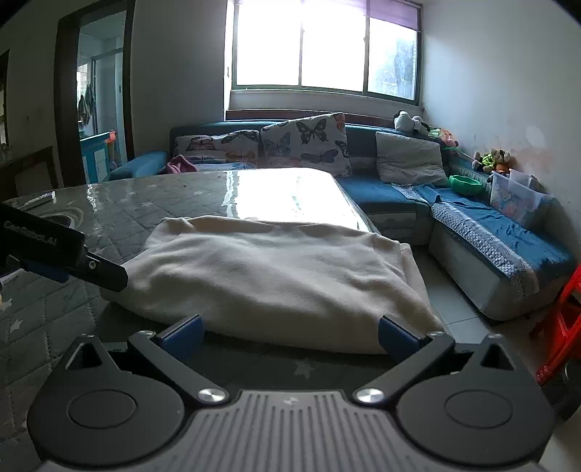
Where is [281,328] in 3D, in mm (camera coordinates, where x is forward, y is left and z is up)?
(174, 6, -49)

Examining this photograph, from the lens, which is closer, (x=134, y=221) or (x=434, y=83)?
(x=134, y=221)

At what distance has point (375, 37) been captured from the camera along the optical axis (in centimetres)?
194.0

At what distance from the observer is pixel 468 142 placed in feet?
5.62

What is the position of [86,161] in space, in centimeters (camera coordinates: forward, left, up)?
(215.4, 222.3, 99.7)

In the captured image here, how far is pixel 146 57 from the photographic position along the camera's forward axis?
1357mm

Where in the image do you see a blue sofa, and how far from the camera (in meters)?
[472,224], 1.124 meters

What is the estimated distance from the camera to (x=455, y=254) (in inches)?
48.18

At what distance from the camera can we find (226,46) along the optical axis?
4.897ft

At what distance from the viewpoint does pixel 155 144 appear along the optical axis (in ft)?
5.60

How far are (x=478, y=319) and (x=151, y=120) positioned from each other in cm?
239.1

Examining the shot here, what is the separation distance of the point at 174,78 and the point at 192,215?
5.913ft

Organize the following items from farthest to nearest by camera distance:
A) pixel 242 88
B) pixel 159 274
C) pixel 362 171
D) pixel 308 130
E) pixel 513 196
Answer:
pixel 242 88
pixel 362 171
pixel 308 130
pixel 513 196
pixel 159 274

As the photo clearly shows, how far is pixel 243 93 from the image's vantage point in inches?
83.29

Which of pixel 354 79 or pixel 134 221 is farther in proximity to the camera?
pixel 354 79

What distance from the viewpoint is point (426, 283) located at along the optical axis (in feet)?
4.17

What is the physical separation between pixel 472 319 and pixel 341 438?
1.32 meters

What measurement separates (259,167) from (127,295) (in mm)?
1622
